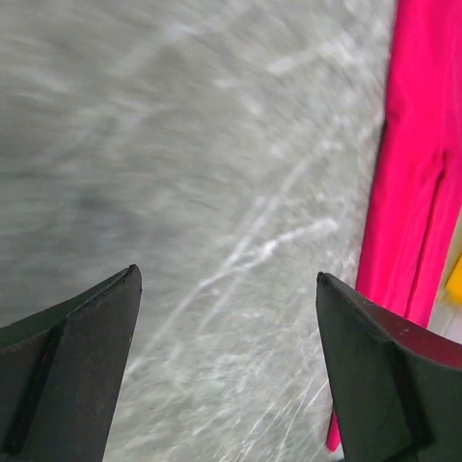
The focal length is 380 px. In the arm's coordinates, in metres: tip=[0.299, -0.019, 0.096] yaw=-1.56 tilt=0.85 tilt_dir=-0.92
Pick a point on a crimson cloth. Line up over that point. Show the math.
Crimson cloth: pixel (448, 42)
Spot straight below the gripper: (126, 218)
Error right in the image ≈ 0.331 m
Error up in the image ≈ 0.101 m
Image right, in the arm's axes = (cos(yaw), sin(yaw)) = (cos(-1.56), sin(-1.56)) = (0.011, -1.000)
Image up, in the arm's axes = (-sin(yaw), cos(yaw)) = (1.000, 0.011)
Move = error right × image right + error up × image up = 0.331 × (0.011, -1.000) + 0.101 × (1.000, 0.011) = (0.105, -0.330) m
New position = tip + move = (0.299, -0.019) + (0.105, -0.330) = (0.404, -0.349) m
Distance to move = √(0.105² + (-0.330)²) = 0.346 m
Already lined up (within 0.02 m)? 0.346 ≥ 0.02, so no
